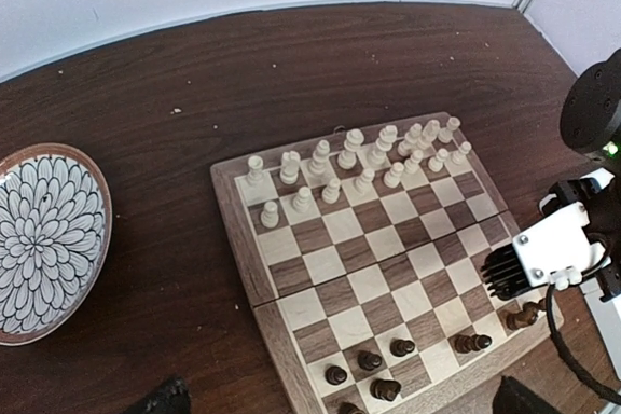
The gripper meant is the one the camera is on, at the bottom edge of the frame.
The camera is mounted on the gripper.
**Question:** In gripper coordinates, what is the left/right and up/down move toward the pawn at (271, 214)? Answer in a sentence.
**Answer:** The in-plane displacement from the gripper axis to the pawn at (271, 214) amounts to 0.061 m left and 0.037 m down.

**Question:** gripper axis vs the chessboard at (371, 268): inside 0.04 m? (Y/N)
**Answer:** N

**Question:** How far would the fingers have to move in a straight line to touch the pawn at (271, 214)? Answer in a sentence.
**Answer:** It measures 0.223 m.

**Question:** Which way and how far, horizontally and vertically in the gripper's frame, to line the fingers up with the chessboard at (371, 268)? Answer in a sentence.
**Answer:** The alignment correction needed for the chessboard at (371, 268) in the gripper's own frame is 0.025 m right and 0.088 m down.

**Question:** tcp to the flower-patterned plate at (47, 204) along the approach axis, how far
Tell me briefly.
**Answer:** Roughly 0.206 m ahead of the tips.

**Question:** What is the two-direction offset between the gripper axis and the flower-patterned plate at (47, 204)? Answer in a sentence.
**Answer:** It's 0.306 m left and 0.025 m down in the gripper's frame.

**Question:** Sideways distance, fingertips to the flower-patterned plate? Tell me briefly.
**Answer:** About 0.306 m left, I think.

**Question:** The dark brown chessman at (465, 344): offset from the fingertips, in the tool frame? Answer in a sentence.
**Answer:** In the gripper's frame, the offset from the fingertips to the dark brown chessman at (465, 344) is 0.106 m right, 0.135 m down and 0.155 m forward.

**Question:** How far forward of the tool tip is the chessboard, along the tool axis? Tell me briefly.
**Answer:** Close to 0.207 m.

